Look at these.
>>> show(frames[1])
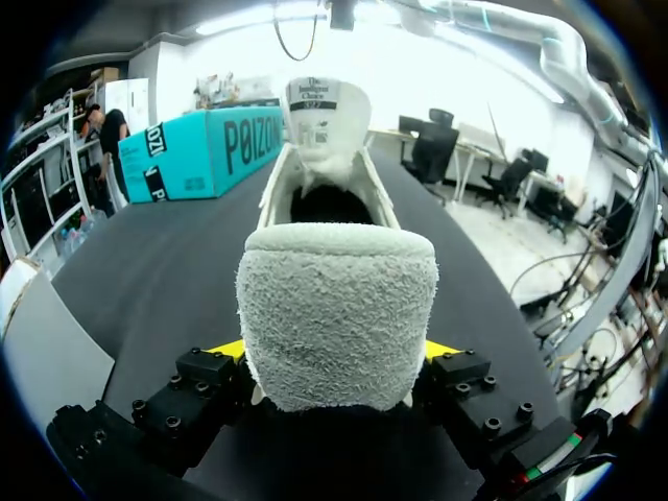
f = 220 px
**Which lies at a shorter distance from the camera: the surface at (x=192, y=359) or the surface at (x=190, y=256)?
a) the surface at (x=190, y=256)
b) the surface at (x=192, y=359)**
b

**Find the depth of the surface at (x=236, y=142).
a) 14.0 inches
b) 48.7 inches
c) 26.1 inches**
a

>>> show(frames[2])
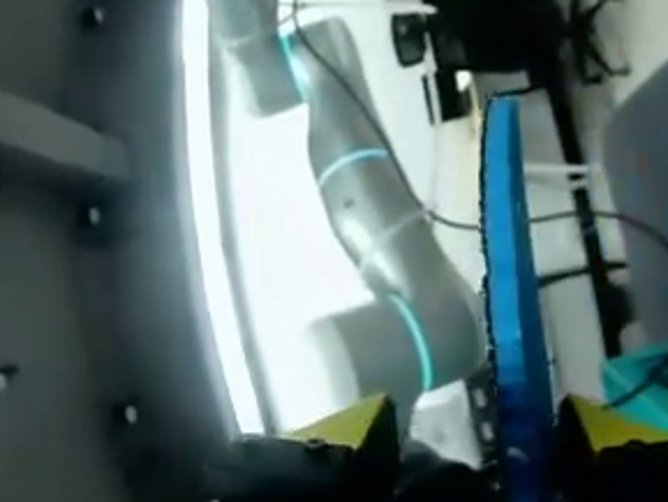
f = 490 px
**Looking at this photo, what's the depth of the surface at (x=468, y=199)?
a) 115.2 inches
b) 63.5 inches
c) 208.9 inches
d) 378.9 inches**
a

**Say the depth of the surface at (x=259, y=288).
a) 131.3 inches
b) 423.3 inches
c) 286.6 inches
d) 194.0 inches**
a

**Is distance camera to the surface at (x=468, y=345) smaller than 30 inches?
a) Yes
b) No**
a

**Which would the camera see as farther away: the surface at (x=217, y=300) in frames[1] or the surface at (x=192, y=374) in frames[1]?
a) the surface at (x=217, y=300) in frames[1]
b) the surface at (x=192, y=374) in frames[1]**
a

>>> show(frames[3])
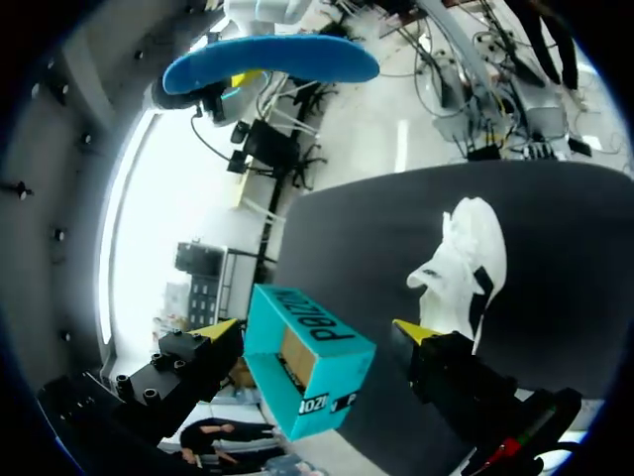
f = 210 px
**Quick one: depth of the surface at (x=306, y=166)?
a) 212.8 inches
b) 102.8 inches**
b

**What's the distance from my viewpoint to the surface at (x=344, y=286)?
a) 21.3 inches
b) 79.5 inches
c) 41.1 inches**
a

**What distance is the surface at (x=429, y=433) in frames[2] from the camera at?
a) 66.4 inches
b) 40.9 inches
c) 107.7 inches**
c

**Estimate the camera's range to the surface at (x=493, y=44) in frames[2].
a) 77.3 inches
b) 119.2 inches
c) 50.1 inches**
a

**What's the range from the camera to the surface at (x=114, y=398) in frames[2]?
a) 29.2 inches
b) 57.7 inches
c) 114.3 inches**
c

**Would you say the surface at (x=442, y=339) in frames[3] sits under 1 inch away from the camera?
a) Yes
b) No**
b

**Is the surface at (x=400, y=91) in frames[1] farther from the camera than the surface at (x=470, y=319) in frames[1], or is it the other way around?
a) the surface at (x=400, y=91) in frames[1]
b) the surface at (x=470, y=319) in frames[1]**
a

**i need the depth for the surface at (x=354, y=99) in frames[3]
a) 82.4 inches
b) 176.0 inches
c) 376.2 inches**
a

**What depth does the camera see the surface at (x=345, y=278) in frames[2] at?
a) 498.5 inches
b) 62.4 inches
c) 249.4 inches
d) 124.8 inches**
d

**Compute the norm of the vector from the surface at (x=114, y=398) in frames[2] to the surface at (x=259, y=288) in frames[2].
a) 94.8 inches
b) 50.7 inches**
b

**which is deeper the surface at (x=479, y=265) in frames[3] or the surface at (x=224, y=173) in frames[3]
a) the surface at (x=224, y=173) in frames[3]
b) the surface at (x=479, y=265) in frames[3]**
a

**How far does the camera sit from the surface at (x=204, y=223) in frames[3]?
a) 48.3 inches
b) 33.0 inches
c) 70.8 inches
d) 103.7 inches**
d

